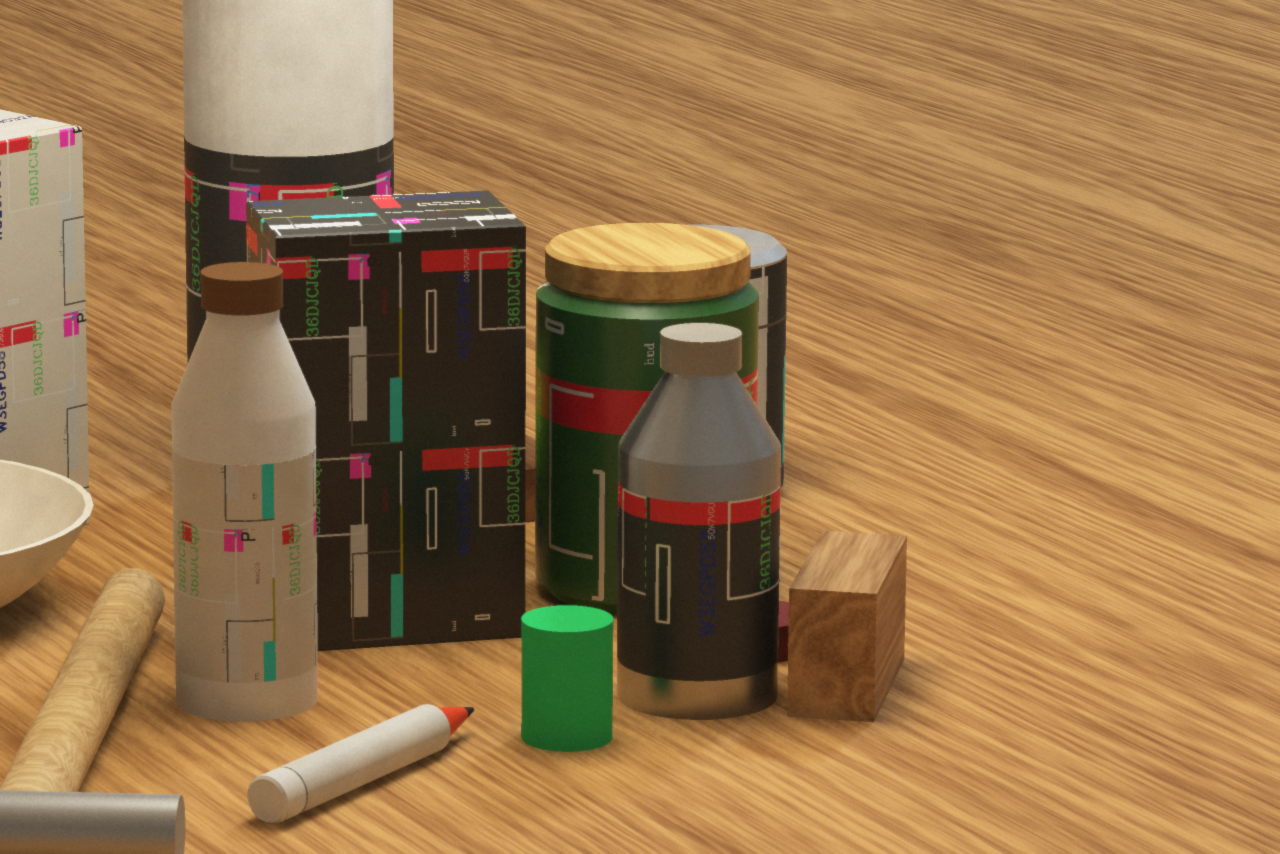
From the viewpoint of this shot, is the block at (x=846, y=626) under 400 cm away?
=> Yes.
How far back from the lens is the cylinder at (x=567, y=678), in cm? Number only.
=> 187
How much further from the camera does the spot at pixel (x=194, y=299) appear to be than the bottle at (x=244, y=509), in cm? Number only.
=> 29
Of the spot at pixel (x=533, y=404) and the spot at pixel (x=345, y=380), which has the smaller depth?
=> spot at pixel (x=345, y=380)
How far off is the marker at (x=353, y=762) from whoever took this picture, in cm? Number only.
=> 182
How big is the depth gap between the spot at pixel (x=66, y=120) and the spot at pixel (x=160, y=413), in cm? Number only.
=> 64
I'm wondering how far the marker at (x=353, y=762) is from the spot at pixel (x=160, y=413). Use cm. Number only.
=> 55
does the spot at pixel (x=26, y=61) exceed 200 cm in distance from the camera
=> Yes.
